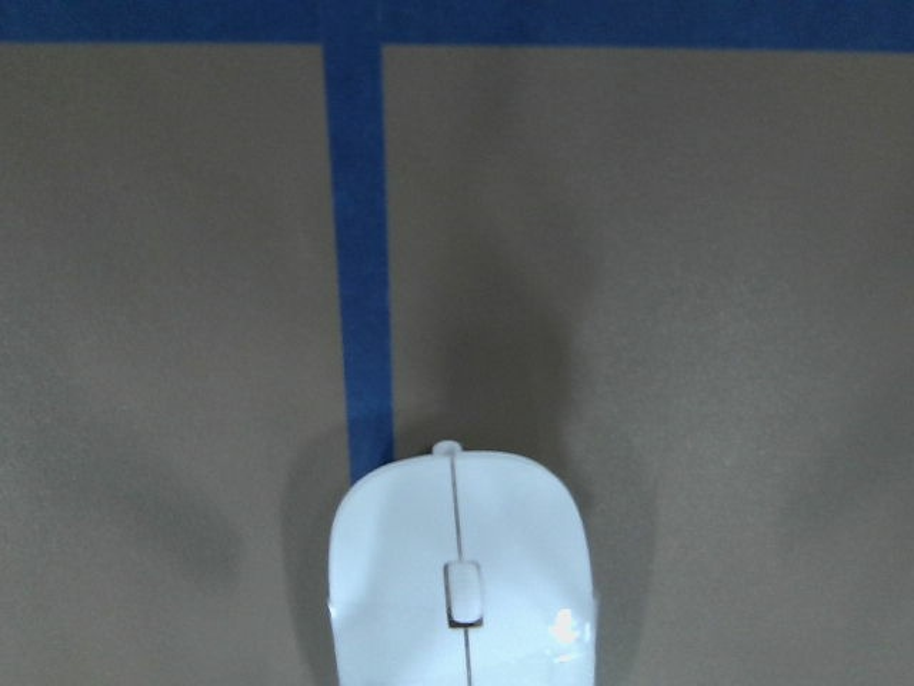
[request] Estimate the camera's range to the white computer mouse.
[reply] Looks like 0.136 meters.
